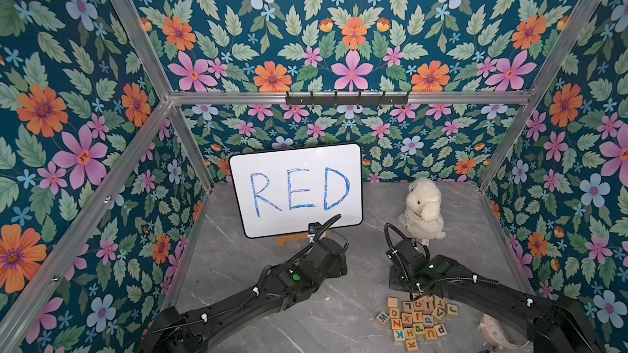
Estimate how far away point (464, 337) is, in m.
0.84
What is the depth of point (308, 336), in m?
0.84
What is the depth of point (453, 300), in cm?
57.7
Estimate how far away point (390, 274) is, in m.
0.78
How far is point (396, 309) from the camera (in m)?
0.86
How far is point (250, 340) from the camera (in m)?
0.84
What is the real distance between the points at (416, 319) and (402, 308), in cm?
5.0
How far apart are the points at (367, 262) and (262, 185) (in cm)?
44.2
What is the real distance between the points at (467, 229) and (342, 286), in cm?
53.1
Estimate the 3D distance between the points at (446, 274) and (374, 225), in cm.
52.1
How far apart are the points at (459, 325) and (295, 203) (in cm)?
63.4
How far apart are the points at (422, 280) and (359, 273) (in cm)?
39.0
